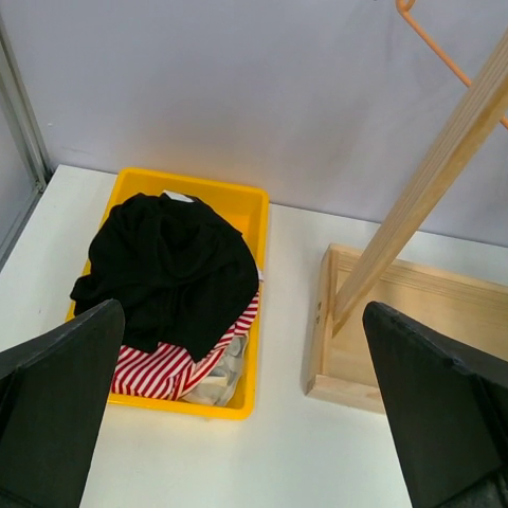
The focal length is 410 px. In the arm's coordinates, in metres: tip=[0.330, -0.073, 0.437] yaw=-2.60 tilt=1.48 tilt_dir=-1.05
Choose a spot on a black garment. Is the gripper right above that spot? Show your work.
Black garment: pixel (179, 269)
Where the gripper would land: (192, 475)
Offset right in the picture ≈ -0.037 m
Offset up in the picture ≈ 0.180 m
Picture right, in the arm's axes = (cos(yaw), sin(yaw)) = (cos(-2.60), sin(-2.60)) = (-0.857, -0.516)
Picture up, in the arm's axes = (-sin(yaw), cos(yaw)) = (0.516, -0.857)
Move = offset right × picture right + offset up × picture up = -0.037 × (-0.857, -0.516) + 0.180 × (0.516, -0.857) = (0.125, -0.135) m
Goal = tip + move = (0.330, -0.073) + (0.125, -0.135) = (0.455, -0.208) m
Distance to move = √(0.125² + (-0.135)²) = 0.184 m
Lined up (within 0.02 m)? 0.184 ≥ 0.02, so no
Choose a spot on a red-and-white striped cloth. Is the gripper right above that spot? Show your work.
Red-and-white striped cloth: pixel (164, 373)
Where the gripper would land: (192, 475)
Offset right in the picture ≈ -0.043 m
Offset up in the picture ≈ 0.091 m
Picture right, in the arm's axes = (cos(yaw), sin(yaw)) = (cos(-2.60), sin(-2.60)) = (-0.857, -0.516)
Picture up, in the arm's axes = (-sin(yaw), cos(yaw)) = (0.516, -0.857)
Move = offset right × picture right + offset up × picture up = -0.043 × (-0.857, -0.516) + 0.091 × (0.516, -0.857) = (0.084, -0.056) m
Goal = tip + move = (0.330, -0.073) + (0.084, -0.056) = (0.414, -0.129) m
Distance to move = √(0.084² + (-0.056)²) = 0.101 m
Lined up (within 0.02 m)? 0.101 ≥ 0.02, so no
